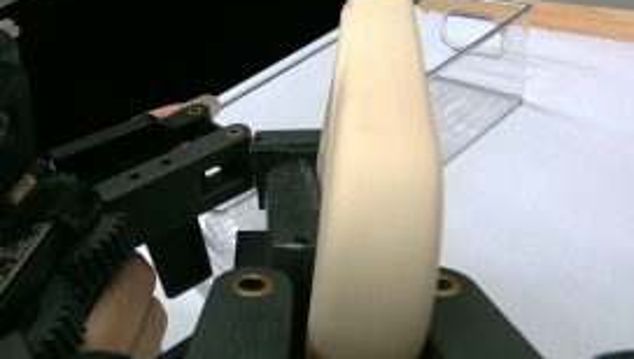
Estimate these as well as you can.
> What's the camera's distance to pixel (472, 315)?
0.070 metres
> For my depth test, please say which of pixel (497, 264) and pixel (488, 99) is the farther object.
pixel (488, 99)
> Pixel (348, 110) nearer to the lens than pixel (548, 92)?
yes
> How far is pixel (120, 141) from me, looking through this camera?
0.163 metres
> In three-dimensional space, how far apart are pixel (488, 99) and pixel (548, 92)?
0.045 metres
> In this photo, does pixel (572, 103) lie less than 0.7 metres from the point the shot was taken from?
yes
